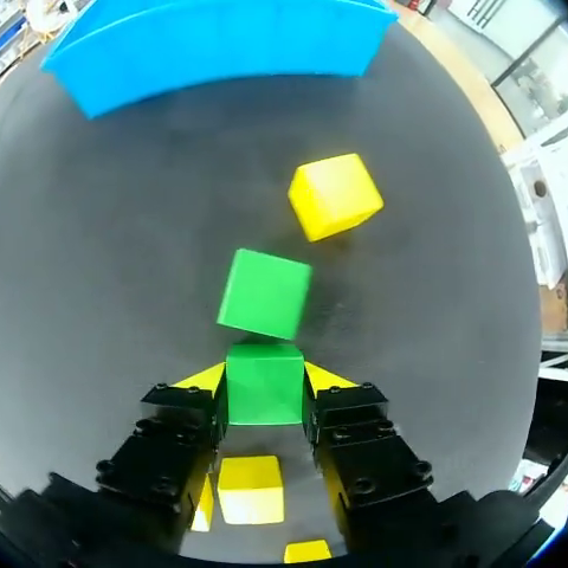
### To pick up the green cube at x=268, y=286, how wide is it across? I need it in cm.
2.9 cm.

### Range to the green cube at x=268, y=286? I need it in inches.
3.6 in.

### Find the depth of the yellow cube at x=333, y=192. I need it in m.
0.097 m.

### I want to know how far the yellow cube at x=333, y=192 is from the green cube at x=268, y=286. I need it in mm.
47 mm.

